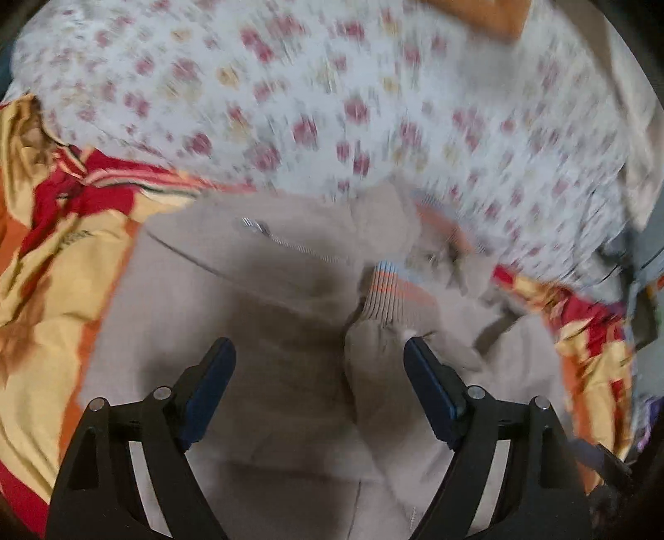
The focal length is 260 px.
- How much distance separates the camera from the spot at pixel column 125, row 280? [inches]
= 5.1
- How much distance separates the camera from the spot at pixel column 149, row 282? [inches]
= 5.8
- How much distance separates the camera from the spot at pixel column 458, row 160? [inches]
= 9.9
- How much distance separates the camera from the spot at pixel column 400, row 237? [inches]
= 9.4
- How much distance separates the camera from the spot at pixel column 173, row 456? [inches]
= 1.7
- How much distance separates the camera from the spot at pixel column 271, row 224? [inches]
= 8.3
